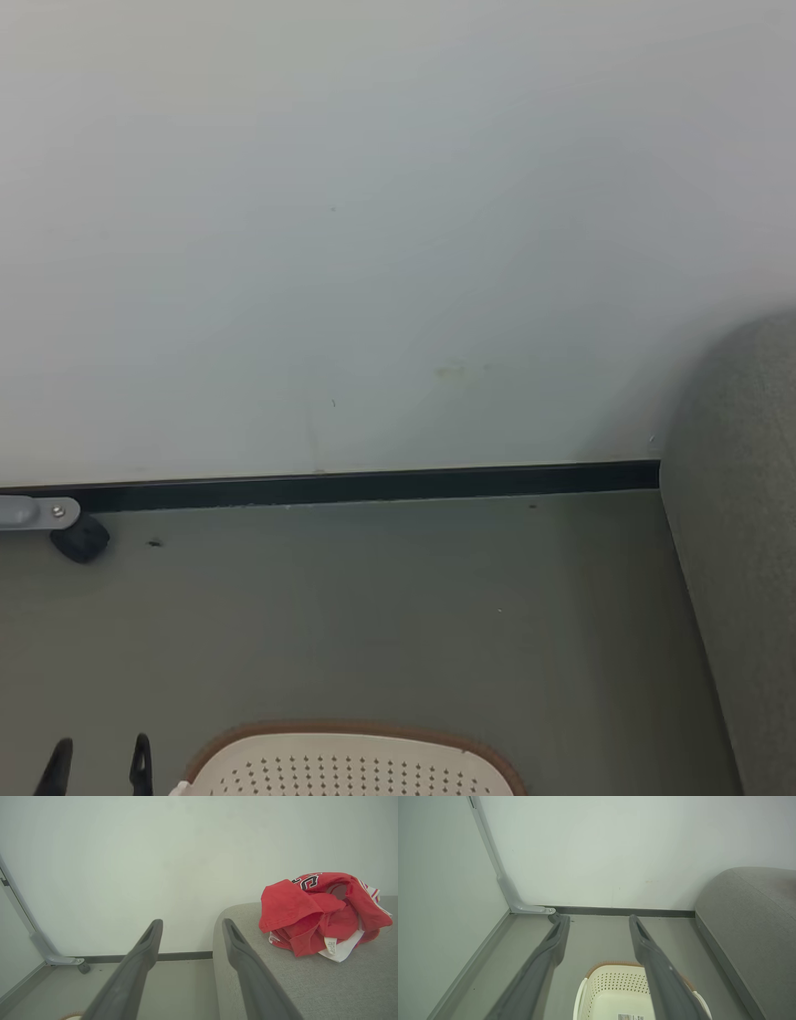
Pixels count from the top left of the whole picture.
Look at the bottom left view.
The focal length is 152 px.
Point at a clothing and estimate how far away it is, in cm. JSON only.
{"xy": [320, 914], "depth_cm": 24.1}
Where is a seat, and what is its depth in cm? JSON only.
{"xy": [327, 986], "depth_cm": 24.1}
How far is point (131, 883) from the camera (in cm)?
63.1
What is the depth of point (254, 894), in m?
0.64
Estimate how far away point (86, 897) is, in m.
0.66
